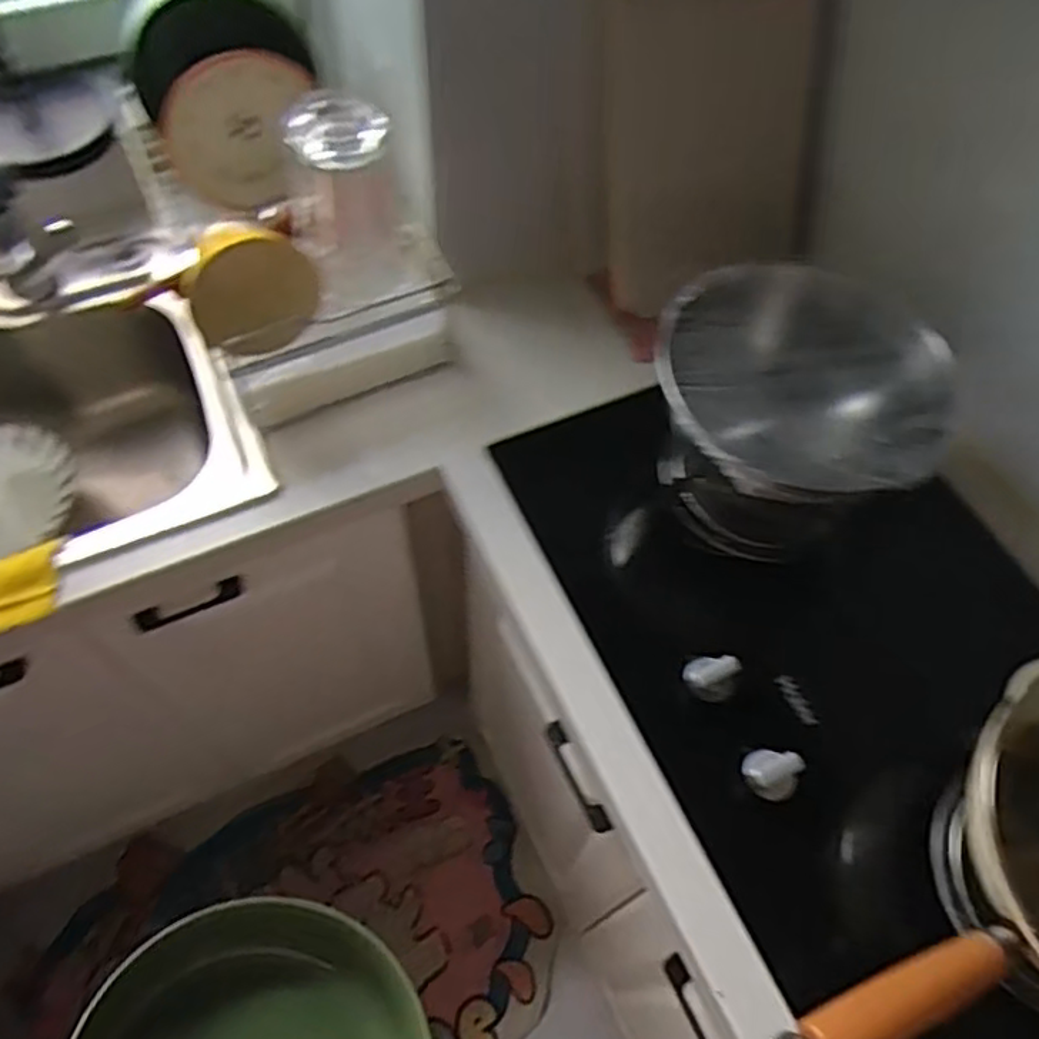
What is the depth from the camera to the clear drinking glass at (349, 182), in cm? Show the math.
Edges: (326, 90), (326, 255)
Actual size across the view ~ 15.5 cm
Size in pixels = 255 - 90 = 165 px
Focal length ~ 820 px
Depth = focal length * actual size / size in pixels = 820 * 15.5 / 165 = 77.0 cm
